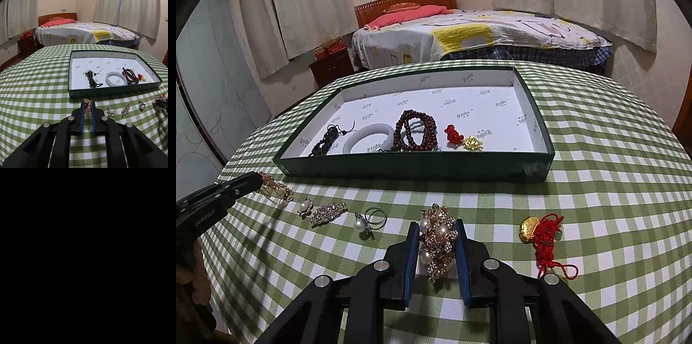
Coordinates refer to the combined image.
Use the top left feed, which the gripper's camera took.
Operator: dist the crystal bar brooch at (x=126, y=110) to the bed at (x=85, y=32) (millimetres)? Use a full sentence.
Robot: The distance separating the crystal bar brooch at (x=126, y=110) and the bed at (x=85, y=32) is roughly 606 millimetres.
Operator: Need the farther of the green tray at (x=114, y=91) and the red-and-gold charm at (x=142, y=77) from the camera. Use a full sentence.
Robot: In terms of distance to the camera, between the green tray at (x=114, y=91) and the red-and-gold charm at (x=142, y=77) the larger belongs to the red-and-gold charm.
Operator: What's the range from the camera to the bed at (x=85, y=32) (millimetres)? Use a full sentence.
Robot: The bed at (x=85, y=32) is at a depth of 535 millimetres.
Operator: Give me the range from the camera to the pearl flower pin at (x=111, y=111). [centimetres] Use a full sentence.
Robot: From the viewpoint of this photo, the pearl flower pin at (x=111, y=111) is 16.0 centimetres away.
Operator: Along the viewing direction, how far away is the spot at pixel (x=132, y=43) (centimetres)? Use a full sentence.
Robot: The spot at pixel (x=132, y=43) sits 110.9 centimetres from the camera.
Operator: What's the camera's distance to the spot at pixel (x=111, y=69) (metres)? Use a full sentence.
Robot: From where the picture was taken, the spot at pixel (x=111, y=69) is about 0.275 metres away.
